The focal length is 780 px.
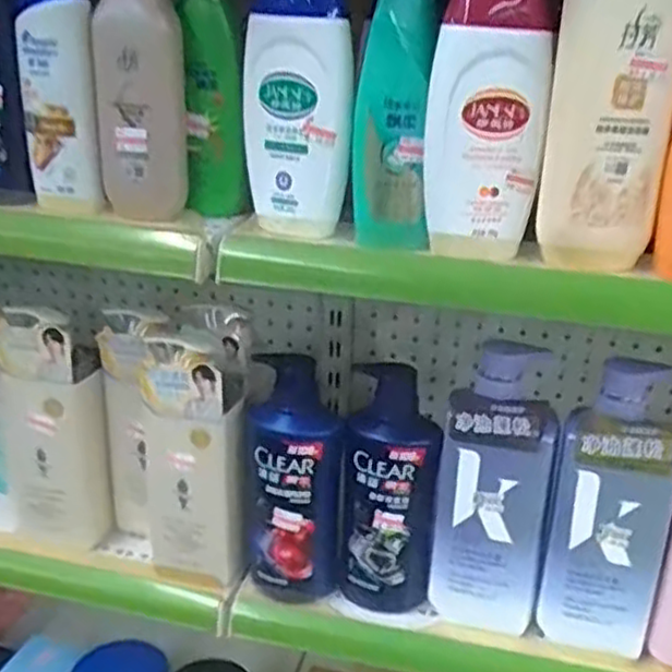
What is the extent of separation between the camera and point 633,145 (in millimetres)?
456

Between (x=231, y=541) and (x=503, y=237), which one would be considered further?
(x=231, y=541)

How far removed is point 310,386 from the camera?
0.613 metres

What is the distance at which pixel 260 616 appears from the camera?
682 mm

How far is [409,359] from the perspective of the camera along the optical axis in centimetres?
93.2

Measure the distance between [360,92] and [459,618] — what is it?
0.432 m

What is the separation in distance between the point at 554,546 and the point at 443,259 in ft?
0.797

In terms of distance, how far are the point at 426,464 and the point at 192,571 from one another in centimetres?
24.2

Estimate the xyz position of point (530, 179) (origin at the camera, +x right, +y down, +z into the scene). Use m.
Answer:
(0.123, -0.099, 0.487)

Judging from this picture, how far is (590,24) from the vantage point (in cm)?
43.5

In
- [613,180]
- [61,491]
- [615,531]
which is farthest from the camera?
[61,491]

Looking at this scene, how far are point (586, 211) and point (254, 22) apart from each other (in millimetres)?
233

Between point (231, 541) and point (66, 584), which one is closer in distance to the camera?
point (231, 541)

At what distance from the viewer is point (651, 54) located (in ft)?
1.437

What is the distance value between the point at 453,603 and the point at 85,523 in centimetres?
35.3

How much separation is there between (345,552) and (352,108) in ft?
1.182

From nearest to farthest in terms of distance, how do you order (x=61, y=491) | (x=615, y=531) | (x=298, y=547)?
(x=615, y=531), (x=298, y=547), (x=61, y=491)

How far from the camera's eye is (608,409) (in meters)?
0.548

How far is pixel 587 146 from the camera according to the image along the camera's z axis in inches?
17.96

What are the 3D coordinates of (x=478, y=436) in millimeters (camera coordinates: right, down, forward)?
(106, 75, 571)

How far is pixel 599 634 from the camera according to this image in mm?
606

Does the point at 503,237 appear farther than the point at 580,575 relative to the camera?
No

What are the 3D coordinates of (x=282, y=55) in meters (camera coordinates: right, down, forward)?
(-0.033, -0.173, 0.484)
